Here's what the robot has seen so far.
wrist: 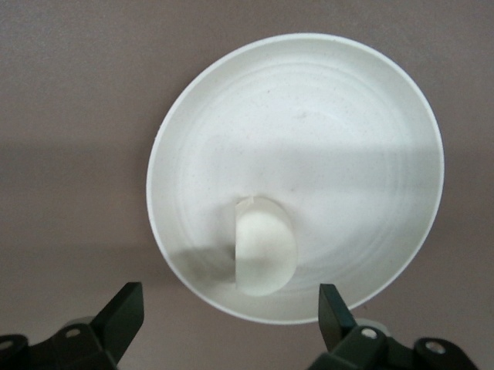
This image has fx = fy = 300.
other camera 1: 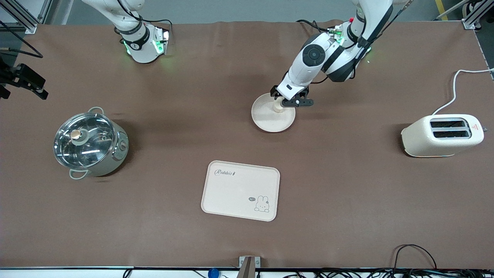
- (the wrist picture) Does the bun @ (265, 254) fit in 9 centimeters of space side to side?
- Yes
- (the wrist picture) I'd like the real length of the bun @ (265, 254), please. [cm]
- Roughly 6.7 centimeters
